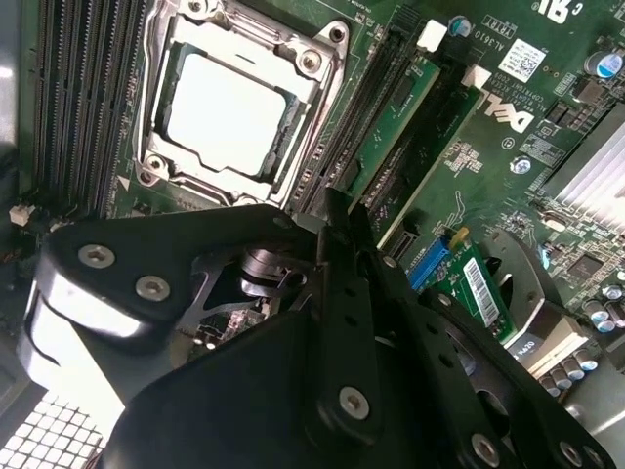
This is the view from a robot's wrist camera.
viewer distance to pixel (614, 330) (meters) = 0.196
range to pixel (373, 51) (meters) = 0.147
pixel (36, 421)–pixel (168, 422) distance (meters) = 0.190
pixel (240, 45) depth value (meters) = 0.146
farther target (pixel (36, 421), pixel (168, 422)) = pixel (36, 421)
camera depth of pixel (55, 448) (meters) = 0.185
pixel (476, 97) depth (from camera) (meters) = 0.126
